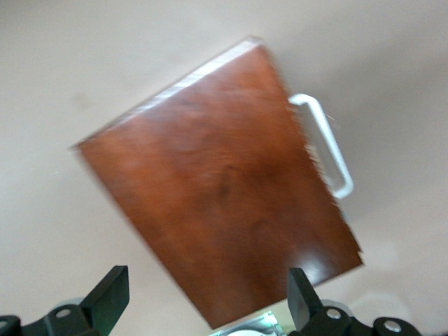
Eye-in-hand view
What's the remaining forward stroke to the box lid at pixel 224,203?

19.1 centimetres

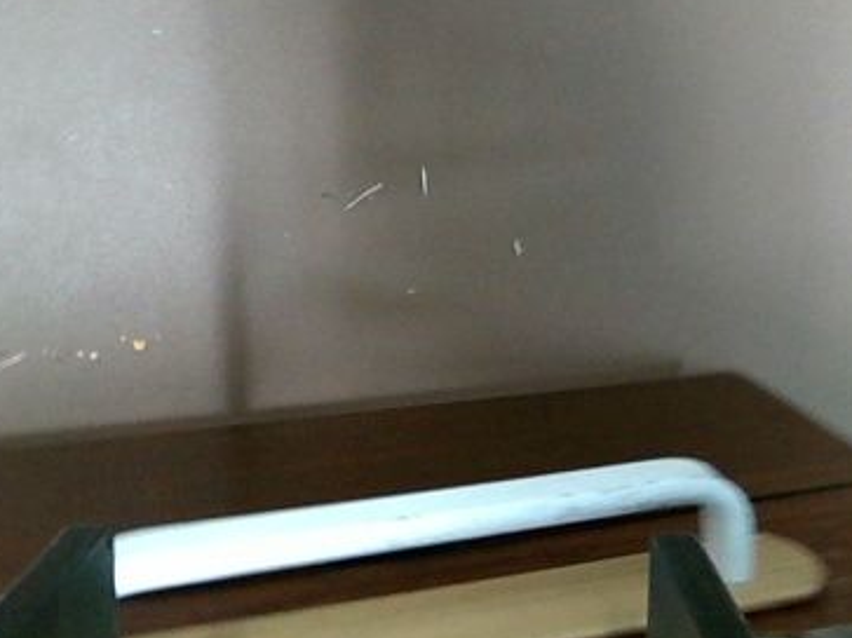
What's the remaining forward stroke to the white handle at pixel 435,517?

5.9 centimetres

